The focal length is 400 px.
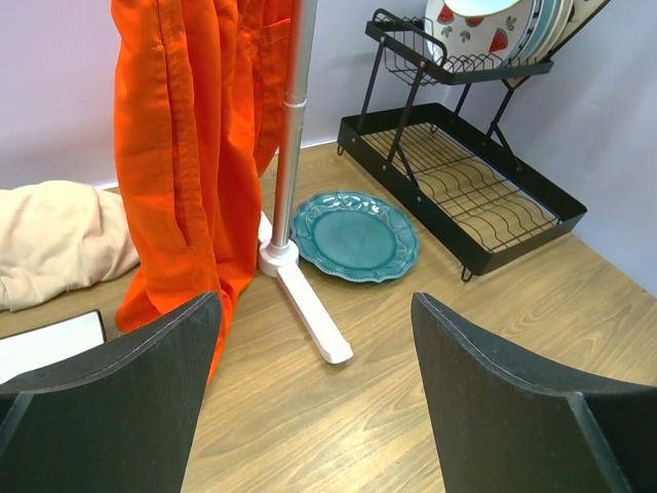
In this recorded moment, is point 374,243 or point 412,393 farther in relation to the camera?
point 374,243

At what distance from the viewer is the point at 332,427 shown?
44.5 cm

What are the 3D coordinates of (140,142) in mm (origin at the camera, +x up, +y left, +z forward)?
(65, 114, 237)

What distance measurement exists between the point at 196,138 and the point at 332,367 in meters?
0.334

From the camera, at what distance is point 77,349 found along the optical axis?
43.2 centimetres

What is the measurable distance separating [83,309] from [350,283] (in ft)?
1.140

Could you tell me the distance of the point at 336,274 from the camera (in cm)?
56.9

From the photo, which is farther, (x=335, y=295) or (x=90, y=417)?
(x=335, y=295)

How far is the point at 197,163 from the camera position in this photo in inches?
10.44

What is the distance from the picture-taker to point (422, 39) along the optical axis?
0.718 meters

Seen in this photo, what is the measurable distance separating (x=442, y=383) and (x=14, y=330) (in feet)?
1.736

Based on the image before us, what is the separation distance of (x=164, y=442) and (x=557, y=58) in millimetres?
884

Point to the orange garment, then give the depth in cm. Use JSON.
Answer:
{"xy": [195, 154], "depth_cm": 25.9}

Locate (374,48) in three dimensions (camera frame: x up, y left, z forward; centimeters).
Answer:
(38.5, -8.1, 75.9)

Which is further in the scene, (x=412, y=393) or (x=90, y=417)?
(x=412, y=393)

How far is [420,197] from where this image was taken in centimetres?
66.0

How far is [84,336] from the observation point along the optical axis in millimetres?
443

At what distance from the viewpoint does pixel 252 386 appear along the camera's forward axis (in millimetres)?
461
